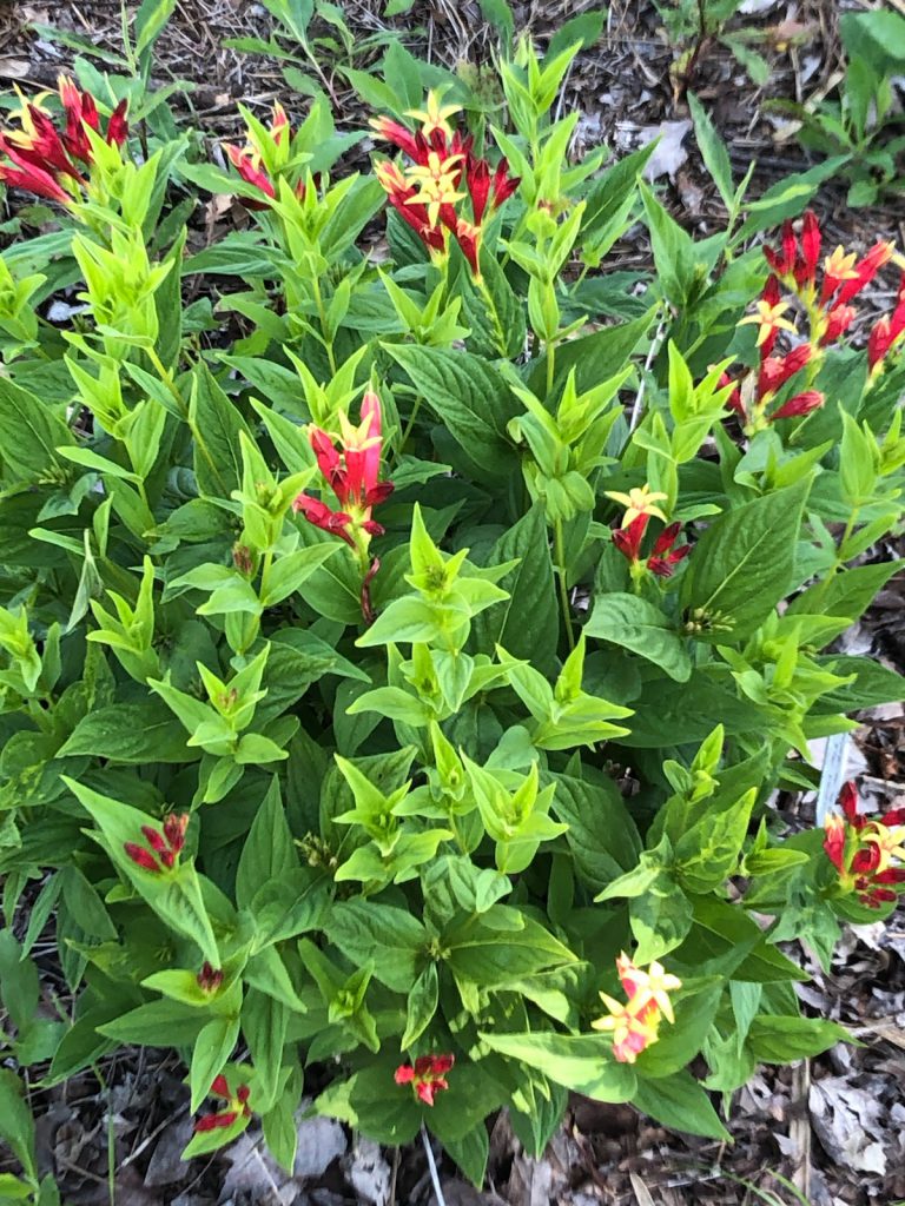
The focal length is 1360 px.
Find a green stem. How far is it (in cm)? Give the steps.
Pixel: (562, 582)
Opposite edges: (556, 519), (570, 649)
Size in pixels = sqrt((570 - 556)^2 + (649 - 519)^2) = 131 px
True size: about 4.5 cm
Depth = focal length * true size / size in pixels = 1360 * 4.5 / 131 = 46.7 cm
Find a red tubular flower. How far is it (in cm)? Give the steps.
Pixel: (350, 476)
Opposite edges: (341, 537), (369, 390)
Size in pixels = sqrt((369 - 341)^2 + (537 - 390)^2) = 150 px
True size: about 4.7 cm
Depth = focal length * true size / size in pixels = 1360 * 4.7 / 150 = 42.6 cm
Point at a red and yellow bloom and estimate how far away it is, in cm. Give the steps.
Pixel: (443, 181)
Opposite edges: (407, 113), (480, 278)
Size in pixels = sqrt((480 - 407)^2 + (278 - 113)^2) = 180 px
True size: about 6.5 cm
Depth = focal length * true size / size in pixels = 1360 * 6.5 / 180 = 49.1 cm
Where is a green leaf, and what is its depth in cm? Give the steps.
Pixel: (151, 885)
Opposite edges: (64, 775), (218, 963)
Size in pixels = sqrt((218 - 64)^2 + (963 - 775)^2) = 243 px
True size: about 7.4 cm
Depth = focal length * true size / size in pixels = 1360 * 7.4 / 243 = 41.4 cm
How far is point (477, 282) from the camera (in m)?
0.505
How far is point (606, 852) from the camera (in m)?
0.473
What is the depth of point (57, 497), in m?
0.494
